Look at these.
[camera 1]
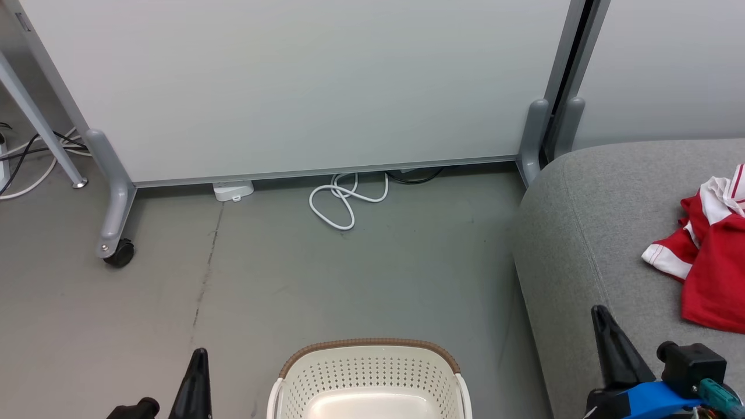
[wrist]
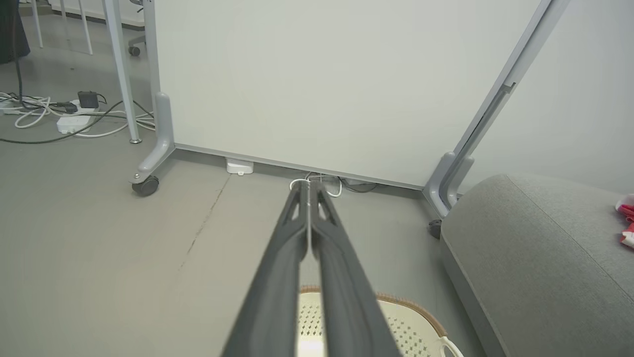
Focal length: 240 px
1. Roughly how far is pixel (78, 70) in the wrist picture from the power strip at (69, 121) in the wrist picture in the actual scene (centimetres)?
78.6cm
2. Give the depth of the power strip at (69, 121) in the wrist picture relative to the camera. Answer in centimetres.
87.3cm
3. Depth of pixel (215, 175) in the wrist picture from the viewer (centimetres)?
83.6cm
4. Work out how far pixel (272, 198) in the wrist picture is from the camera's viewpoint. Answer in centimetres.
80.9cm
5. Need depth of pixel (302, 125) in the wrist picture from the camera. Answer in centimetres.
78.1cm
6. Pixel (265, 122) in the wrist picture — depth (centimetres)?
77.3cm
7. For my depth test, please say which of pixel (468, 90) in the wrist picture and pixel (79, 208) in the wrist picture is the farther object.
Pixel (468, 90) in the wrist picture
